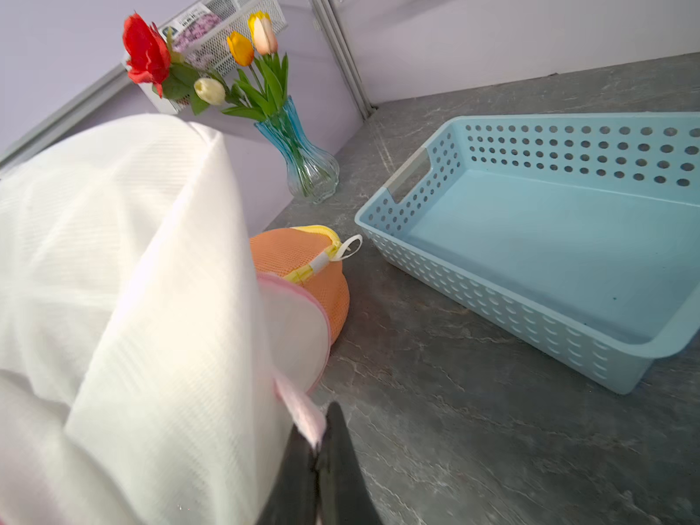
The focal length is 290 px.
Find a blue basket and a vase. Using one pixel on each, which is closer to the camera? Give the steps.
Blue basket: at (562, 221), depth ≈ 32.4 cm
Vase: at (311, 165), depth ≈ 61.5 cm
Depths: 32.4 < 61.5
Answer: blue basket
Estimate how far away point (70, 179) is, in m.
0.090
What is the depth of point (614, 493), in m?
0.195
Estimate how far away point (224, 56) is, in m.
0.481
